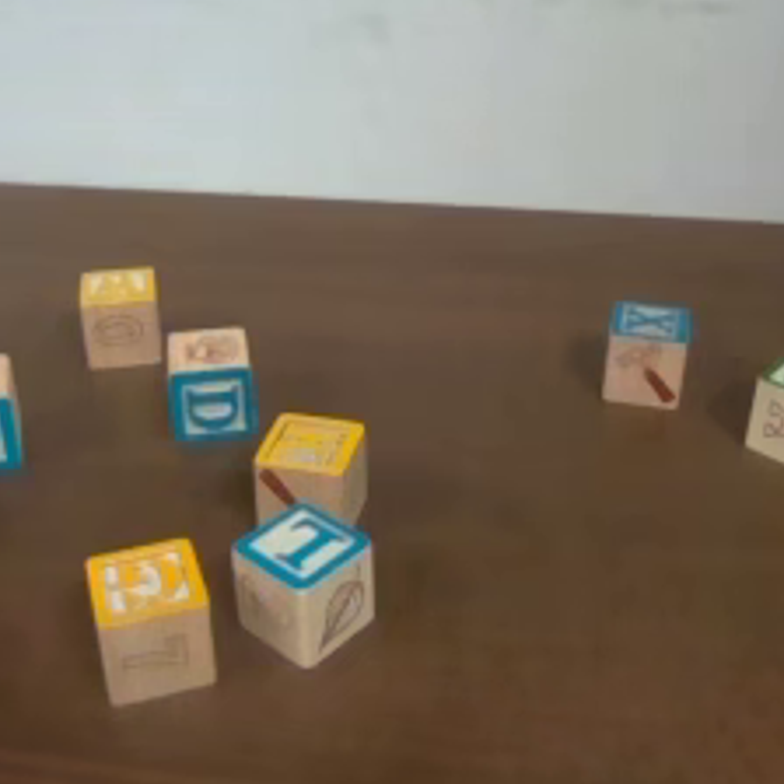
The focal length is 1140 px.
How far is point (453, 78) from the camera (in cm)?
60.7
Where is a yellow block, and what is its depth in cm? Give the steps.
Location: (141, 582)
Edges: (93, 594), (199, 572)
Apparent size = √((199 - 93)² + (594 - 572)²) = 108 px
Physical size ≈ 2.9 cm
Distance from the camera = focal length · physical size / apparent size = 1140 · 2.9 / 108 = 30.6 cm
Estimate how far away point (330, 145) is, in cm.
63.2
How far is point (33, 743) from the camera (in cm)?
30.8
